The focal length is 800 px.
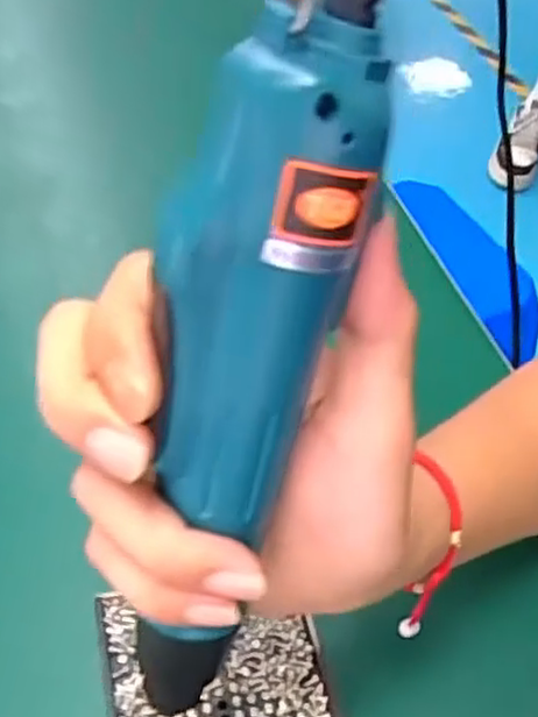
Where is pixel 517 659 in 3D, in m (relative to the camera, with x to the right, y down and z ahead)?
(0.110, 0.133, 0.329)

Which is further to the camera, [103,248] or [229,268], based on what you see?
[103,248]

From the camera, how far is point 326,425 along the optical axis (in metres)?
0.21

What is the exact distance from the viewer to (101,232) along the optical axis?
55.1 cm

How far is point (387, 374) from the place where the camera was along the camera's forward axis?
8.02 inches

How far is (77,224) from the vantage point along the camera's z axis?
1.825 feet

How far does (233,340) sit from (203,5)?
0.78 metres

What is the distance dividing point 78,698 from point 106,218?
1.055ft

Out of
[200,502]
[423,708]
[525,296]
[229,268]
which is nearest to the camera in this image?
[229,268]

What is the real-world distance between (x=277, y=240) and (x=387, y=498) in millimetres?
81

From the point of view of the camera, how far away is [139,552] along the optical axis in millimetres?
205

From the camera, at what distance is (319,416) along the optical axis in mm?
218

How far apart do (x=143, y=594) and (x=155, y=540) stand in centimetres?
1.8

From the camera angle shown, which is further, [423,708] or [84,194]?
[84,194]

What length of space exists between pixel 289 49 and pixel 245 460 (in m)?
0.09

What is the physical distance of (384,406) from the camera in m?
0.21

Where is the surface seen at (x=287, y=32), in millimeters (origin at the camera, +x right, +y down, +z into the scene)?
(4, -60, 161)

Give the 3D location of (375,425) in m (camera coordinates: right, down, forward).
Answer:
(0.028, 0.018, 0.206)

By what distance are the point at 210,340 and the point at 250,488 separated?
0.04m

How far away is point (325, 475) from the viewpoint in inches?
8.33

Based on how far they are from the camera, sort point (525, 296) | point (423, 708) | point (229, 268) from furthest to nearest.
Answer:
point (525, 296), point (423, 708), point (229, 268)

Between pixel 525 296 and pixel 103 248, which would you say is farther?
pixel 525 296

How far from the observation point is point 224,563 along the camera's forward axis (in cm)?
20.3
